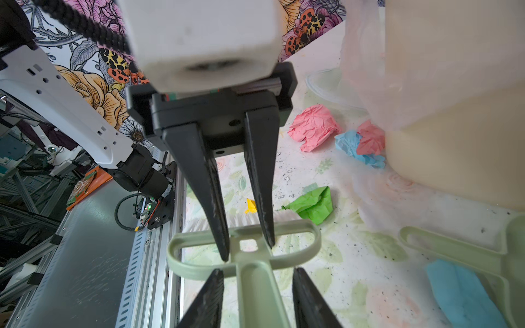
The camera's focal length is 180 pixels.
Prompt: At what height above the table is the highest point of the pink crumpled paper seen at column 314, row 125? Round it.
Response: It reaches 4cm.

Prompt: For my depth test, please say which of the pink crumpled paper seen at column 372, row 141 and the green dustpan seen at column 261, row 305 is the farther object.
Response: The pink crumpled paper is the farther one.

